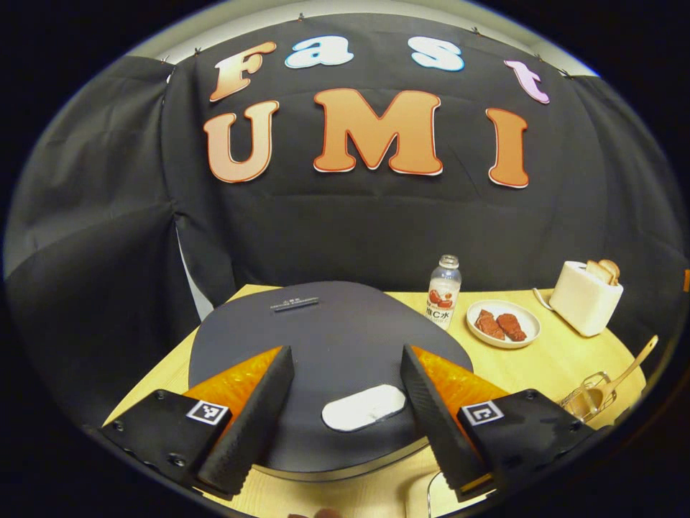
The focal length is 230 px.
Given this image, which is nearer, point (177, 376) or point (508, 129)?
point (177, 376)

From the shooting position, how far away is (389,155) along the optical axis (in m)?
0.551

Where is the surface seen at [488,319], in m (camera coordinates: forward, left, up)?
(0.452, -0.341, -0.162)

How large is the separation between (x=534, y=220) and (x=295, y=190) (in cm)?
75.2

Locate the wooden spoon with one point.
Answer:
(624,373)

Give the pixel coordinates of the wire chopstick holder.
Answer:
[585,396]

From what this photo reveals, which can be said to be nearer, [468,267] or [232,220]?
[468,267]

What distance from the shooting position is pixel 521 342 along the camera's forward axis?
0.344 metres

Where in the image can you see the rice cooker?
[323,339]

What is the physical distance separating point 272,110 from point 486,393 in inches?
31.48

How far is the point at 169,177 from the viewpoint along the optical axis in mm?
666

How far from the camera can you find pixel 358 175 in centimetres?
58.8

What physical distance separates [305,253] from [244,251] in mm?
252

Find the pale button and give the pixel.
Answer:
(363, 407)

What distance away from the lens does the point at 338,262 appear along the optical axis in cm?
70.7

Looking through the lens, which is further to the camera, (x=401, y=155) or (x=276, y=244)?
(x=276, y=244)

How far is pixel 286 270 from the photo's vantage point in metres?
0.763

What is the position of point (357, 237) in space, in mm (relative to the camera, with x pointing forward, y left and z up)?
(661, -37, 72)

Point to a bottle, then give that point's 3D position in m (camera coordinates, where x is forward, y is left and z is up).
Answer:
[443, 291], at (0.395, -0.184, -0.068)

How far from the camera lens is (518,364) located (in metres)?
0.305

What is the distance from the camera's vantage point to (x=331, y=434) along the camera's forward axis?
0.297 ft

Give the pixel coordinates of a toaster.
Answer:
[585, 296]

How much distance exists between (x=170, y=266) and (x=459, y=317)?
1.022 m
